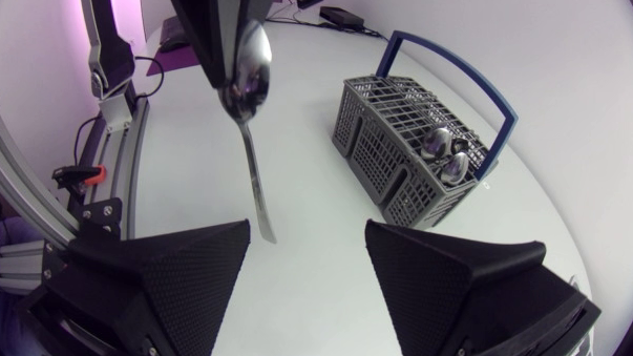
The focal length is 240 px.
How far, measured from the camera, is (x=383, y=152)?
0.981 ft

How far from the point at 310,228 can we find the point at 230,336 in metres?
0.169

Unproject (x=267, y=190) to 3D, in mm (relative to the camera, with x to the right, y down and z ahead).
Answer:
(-69, 18, 332)

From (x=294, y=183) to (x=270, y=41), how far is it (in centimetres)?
59.7

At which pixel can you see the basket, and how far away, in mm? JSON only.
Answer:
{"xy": [405, 145], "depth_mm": 251}

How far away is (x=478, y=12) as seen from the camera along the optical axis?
0.474 metres

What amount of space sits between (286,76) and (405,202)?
0.430 m

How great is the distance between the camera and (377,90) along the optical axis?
1.073 ft

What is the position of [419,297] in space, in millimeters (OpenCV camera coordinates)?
(33, 39, 65)

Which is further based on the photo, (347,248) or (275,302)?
(347,248)

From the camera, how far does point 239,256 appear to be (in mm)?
101

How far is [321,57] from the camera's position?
65.7 cm

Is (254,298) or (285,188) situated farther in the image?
(285,188)

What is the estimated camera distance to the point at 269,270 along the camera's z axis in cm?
26.2

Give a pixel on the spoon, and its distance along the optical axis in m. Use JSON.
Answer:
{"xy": [248, 103], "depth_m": 0.089}

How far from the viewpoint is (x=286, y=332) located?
219mm

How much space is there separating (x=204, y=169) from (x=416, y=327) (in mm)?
347

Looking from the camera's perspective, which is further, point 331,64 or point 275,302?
point 331,64

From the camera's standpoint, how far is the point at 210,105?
1.439ft
